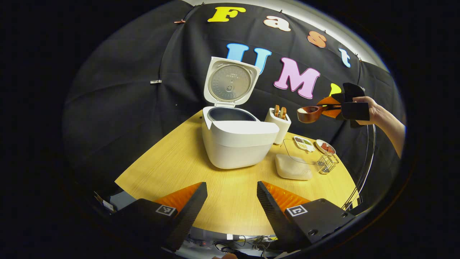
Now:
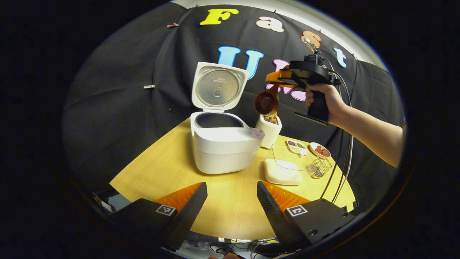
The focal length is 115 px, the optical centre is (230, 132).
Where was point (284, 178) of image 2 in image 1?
[295, 173]
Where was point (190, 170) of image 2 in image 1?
[203, 165]
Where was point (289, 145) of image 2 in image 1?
[296, 141]
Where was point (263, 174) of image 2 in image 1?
[275, 169]
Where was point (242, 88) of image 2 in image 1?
[253, 84]
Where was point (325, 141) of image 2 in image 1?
[329, 138]
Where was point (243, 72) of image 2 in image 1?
[254, 68]
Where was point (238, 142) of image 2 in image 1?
[255, 135]
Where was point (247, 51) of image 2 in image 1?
[255, 49]
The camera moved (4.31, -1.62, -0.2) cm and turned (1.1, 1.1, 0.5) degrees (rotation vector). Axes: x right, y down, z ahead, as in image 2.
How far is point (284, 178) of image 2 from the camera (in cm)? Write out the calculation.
Match in image 1: (295, 173)
Lens distortion: too large to triangulate
Depth by eye ≈ 36.9 cm
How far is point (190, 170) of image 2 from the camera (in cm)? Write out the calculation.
Match in image 1: (203, 165)
Lens distortion: too large to triangulate
Depth by eye ≈ 38.0 cm
